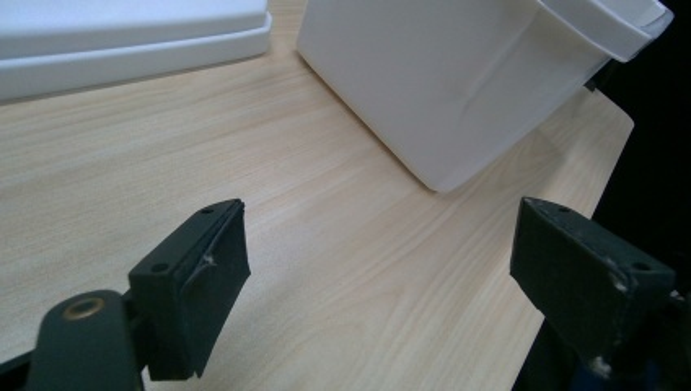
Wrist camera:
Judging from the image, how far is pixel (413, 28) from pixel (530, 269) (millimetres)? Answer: 177 mm
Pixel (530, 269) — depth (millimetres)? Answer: 91 mm
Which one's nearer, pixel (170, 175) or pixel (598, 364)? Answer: pixel (598, 364)
